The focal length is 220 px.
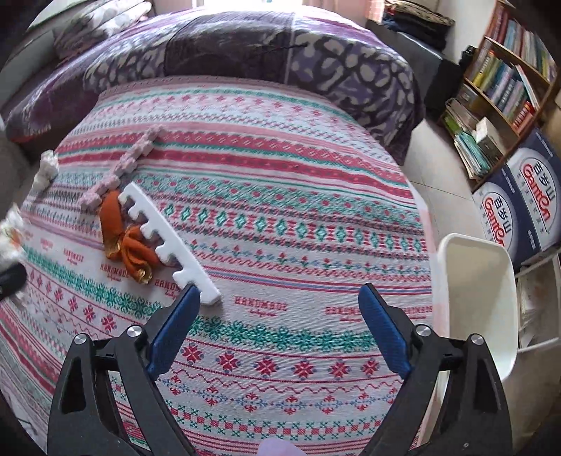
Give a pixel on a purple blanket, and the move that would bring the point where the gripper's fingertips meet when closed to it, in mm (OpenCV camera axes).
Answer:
(246, 45), offset (-65, -377, 161)

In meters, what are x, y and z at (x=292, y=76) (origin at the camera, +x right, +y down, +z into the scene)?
(0.023, -0.283, 0.330)

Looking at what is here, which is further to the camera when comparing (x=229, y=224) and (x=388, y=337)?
(x=229, y=224)

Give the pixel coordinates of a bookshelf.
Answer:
(505,91)

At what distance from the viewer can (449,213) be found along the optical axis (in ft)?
1.871

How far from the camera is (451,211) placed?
57.6 centimetres

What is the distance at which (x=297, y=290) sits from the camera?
0.537 ft

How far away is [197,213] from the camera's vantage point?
185 millimetres

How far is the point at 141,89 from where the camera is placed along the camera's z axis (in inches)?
11.11

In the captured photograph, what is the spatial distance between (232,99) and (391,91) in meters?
0.296

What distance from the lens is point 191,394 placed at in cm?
11.6

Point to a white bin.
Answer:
[477,298]

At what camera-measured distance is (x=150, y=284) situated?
151 mm

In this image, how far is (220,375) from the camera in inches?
5.02

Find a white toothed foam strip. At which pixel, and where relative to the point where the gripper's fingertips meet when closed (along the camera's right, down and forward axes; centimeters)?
(168, 241), offset (-9.1, -2.7, 2.7)

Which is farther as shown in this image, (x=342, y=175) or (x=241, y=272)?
(x=342, y=175)

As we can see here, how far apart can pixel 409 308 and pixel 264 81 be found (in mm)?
391

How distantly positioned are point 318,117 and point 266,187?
0.150m

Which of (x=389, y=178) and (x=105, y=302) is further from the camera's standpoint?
(x=389, y=178)

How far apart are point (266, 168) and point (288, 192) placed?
0.118 ft

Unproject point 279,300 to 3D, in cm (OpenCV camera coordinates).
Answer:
(-0.1, 5.4, 15.9)
